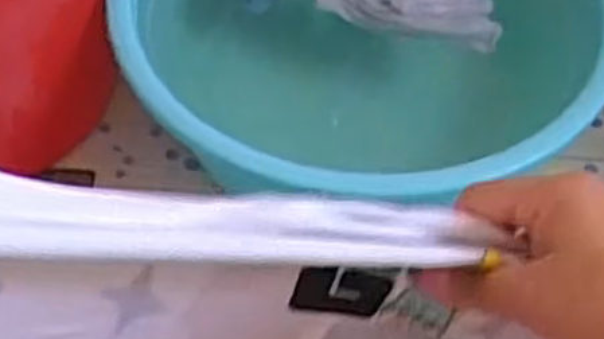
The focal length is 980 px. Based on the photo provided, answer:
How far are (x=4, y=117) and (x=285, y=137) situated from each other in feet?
1.801

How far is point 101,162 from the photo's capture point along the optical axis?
1.029 meters

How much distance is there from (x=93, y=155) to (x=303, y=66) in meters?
0.343

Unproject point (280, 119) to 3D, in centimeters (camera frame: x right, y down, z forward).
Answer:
(-3.1, -7.0, 137.7)

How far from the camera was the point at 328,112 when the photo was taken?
1329mm

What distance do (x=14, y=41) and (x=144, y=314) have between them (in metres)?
0.532

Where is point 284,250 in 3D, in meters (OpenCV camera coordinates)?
(-0.007, 0.030, 0.365)

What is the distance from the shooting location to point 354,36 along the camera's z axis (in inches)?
45.25

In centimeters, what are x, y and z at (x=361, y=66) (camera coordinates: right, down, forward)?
(7.0, -12.3, 119.2)

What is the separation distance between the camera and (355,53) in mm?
1166

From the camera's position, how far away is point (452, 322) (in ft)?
1.284

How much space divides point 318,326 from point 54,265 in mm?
110

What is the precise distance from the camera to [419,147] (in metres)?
1.221

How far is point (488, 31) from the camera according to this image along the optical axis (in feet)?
3.037

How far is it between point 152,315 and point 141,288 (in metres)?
0.015

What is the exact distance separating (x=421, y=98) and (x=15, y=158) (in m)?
0.465

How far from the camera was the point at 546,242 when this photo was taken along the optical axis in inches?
13.49

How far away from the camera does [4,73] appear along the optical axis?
86.3 cm
